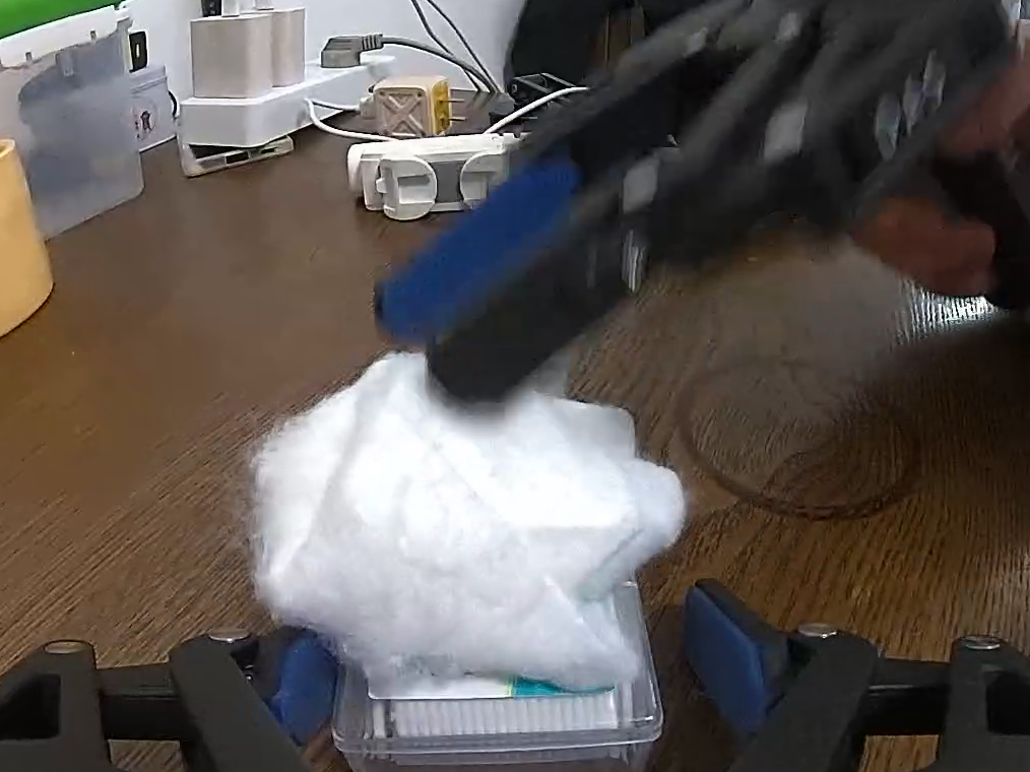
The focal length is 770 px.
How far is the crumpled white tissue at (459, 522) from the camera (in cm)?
12.9
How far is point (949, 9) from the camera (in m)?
0.102
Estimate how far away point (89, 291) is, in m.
0.321
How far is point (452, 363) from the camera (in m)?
0.128
